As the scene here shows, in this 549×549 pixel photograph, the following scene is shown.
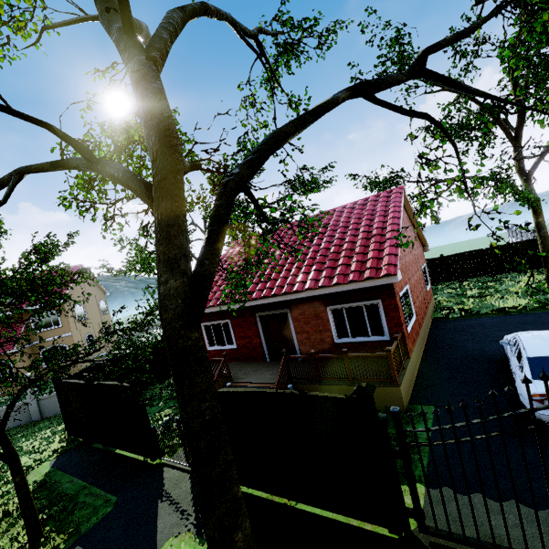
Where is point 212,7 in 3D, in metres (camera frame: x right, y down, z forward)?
(-1.22, -5.21, 5.78)

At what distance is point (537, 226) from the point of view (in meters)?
16.2

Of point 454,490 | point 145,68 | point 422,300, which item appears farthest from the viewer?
point 422,300

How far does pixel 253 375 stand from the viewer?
38.1ft

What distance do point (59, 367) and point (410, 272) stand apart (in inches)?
499

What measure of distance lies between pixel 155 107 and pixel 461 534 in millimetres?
7571

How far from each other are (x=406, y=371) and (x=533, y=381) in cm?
312

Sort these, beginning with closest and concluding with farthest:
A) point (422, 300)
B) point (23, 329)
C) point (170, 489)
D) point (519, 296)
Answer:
point (170, 489) < point (422, 300) < point (519, 296) < point (23, 329)

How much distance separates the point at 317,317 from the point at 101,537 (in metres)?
8.55

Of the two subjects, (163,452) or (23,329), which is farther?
(23,329)

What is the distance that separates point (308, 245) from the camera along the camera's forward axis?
13.3 m

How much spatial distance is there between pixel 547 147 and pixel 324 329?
537 inches

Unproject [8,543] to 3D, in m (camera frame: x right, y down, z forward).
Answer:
(-6.52, 6.59, 6.94)

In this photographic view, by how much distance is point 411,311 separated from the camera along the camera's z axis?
11586mm

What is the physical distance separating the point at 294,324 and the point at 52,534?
9.04 meters

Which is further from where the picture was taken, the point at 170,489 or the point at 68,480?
the point at 68,480

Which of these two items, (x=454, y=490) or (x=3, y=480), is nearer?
(x=454, y=490)

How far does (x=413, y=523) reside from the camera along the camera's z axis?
5086mm

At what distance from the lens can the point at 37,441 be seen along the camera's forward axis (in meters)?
12.5

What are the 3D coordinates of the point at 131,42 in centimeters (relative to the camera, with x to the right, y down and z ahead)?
(-191, -307, 389)

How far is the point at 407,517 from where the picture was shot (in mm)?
4895

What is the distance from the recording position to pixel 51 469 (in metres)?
9.86

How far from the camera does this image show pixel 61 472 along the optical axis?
9487 millimetres
